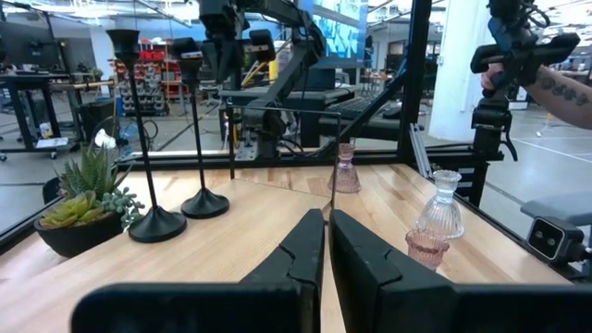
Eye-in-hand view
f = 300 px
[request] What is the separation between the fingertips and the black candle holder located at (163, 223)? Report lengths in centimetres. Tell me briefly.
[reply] approx 32.9 cm
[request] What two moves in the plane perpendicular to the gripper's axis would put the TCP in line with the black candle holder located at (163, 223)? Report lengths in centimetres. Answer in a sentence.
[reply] Move 18.3 cm to the left and 13.8 cm down.
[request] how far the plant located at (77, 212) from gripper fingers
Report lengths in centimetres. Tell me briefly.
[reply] Around 40.9 cm to the plant located at (77, 212).
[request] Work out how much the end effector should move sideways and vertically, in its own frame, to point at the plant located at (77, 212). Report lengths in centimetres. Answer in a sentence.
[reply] The sideways and vertical offset from the gripper's axis to the plant located at (77, 212) is 30.0 cm to the left and 12.9 cm down.
